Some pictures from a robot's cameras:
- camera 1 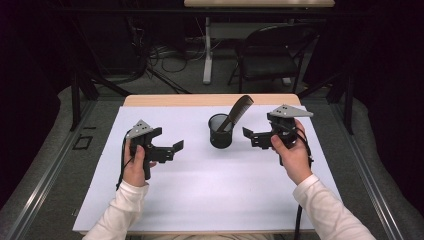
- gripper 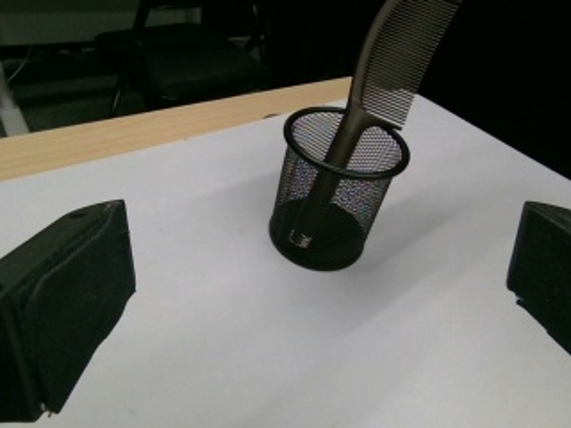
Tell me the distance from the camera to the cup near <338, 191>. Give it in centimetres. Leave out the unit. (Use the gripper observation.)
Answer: 25.2
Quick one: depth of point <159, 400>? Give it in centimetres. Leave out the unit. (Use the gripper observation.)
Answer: 21.8
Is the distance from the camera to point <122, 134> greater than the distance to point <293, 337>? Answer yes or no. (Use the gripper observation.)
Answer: yes
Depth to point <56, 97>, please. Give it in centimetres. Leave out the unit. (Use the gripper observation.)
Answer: 158.2
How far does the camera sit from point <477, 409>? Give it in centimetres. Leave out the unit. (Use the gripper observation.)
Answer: 24.2
